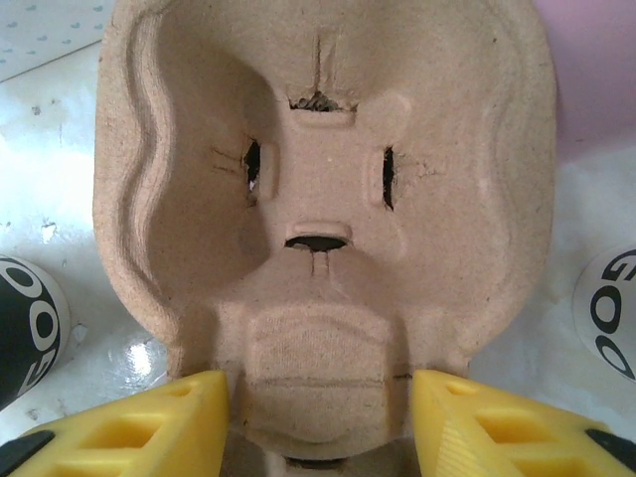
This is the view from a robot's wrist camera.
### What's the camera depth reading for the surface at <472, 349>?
~9.2 centimeters

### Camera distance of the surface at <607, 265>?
~16.7 centimeters

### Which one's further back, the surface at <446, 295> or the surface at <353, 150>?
The surface at <353, 150>

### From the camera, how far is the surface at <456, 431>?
~6.5 centimeters

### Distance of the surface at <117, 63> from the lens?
~8.8 centimeters

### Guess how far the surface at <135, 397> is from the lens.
~7.6 centimeters

